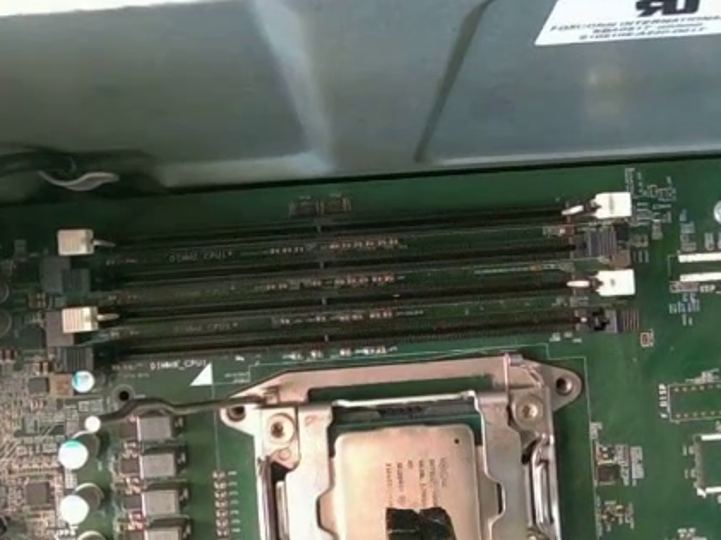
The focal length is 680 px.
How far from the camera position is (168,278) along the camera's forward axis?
0.635 ft

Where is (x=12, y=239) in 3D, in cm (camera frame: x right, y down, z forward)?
(-10.0, -0.9, 19.6)

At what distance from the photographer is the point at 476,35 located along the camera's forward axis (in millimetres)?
91

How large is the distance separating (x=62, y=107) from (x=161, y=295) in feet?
0.246

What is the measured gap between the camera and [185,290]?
193 millimetres

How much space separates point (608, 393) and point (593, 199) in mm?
57

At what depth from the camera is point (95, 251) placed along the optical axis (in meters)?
0.184

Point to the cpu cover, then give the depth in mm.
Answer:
[297,510], 186 mm

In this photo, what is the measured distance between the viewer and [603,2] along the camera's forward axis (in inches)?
3.25

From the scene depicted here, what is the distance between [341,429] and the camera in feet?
0.614

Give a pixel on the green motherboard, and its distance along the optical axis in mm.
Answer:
[687,367], 193 mm

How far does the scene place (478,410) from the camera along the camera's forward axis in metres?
0.186

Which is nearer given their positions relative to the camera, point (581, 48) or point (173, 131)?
point (581, 48)

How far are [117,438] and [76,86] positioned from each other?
11.3 centimetres

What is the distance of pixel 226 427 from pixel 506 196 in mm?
103

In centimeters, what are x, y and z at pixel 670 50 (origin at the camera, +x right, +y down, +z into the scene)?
(4.8, -3.4, 10.3)

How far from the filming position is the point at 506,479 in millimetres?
185

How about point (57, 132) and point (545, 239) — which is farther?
point (545, 239)

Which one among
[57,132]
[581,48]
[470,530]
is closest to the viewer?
[581,48]
